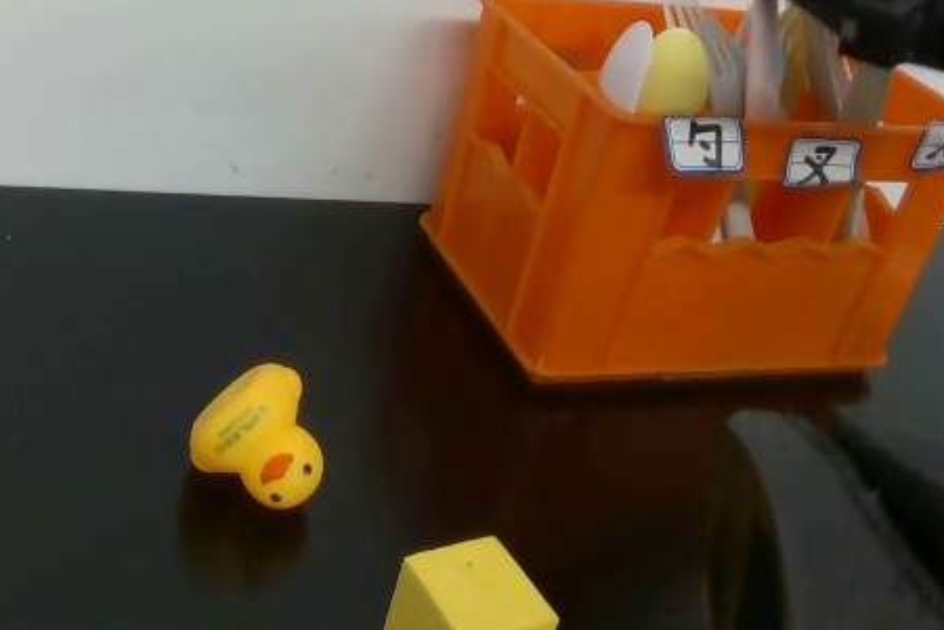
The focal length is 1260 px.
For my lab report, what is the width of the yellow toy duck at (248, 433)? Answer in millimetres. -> 45mm
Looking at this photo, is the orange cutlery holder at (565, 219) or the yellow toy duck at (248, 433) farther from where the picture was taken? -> the orange cutlery holder
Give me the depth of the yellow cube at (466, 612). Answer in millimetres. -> 388mm
